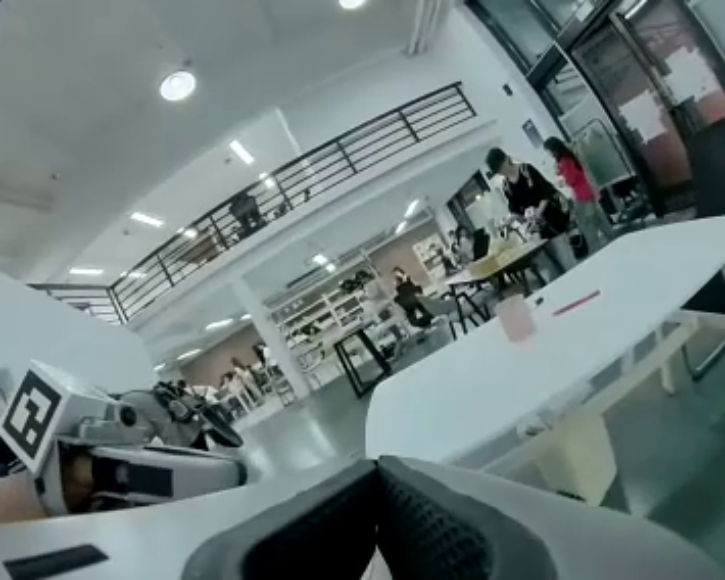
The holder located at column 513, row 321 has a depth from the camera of 0.745 m.
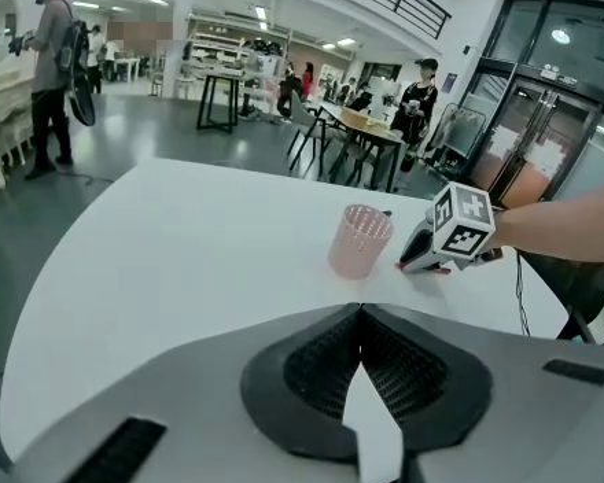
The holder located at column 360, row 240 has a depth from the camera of 0.295 m.
